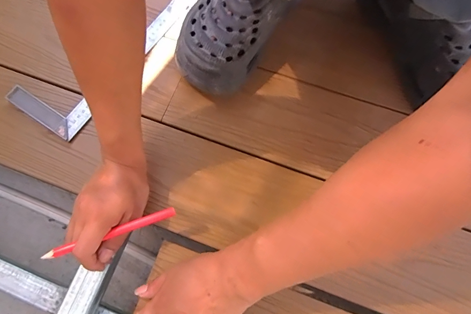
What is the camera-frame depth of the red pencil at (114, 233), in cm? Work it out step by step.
Edge pixels: (40, 258), (175, 210)
Real size across the line of sight ≈ 17.1 cm
Size in pixels = √((175 - 40)² + (258 - 210)²) = 143 px
Focal length ≈ 340 px
Distance from the camera = focal length × real size / size in pixels = 340 × 17.1 / 143 = 40.7 cm
